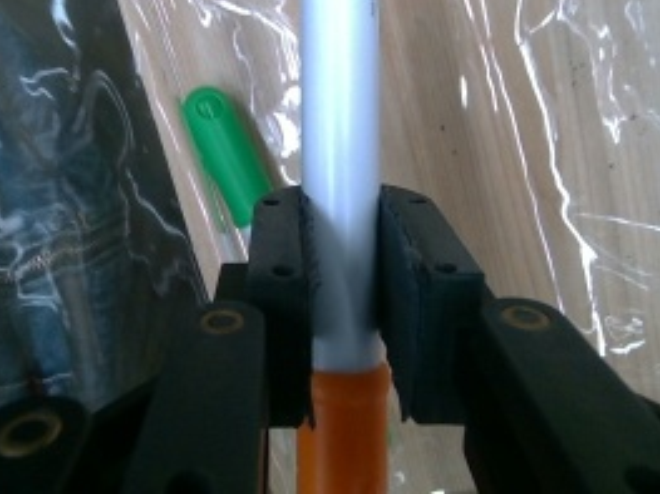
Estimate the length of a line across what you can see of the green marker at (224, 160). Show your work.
True size ≈ 1.7 cm
Opposite edges: (207, 170), (254, 146)
Size in the image = √((254 − 207)² + (170 − 146)²) = 53 px
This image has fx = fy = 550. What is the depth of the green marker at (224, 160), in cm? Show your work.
Distance = focal length × true size / size in the image = 550 × 1.7 / 53 = 17.6 cm
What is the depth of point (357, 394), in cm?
10.0
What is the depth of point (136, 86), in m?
0.193
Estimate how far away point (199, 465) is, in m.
0.050
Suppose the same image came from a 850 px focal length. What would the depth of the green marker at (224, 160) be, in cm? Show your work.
Distance = focal length × true size / size in the image = 850 × 1.7 / 53 = 27.3 cm
